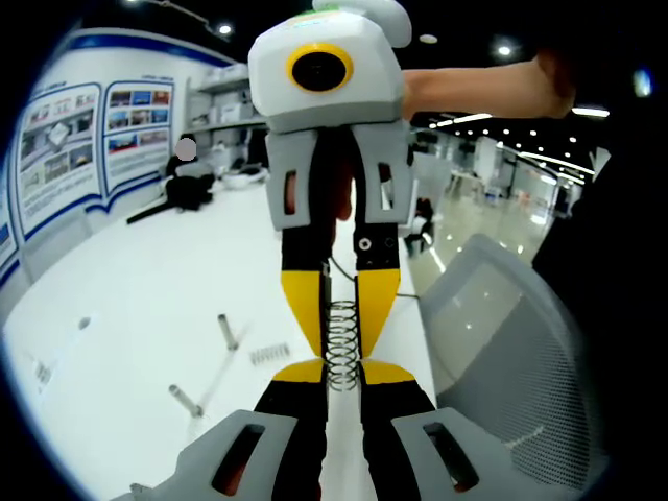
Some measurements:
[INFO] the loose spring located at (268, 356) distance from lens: 9.9 inches
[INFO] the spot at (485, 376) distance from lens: 8.0 inches
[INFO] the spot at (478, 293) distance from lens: 10.7 inches
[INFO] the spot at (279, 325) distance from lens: 11.8 inches
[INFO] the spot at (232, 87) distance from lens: 77.6 inches
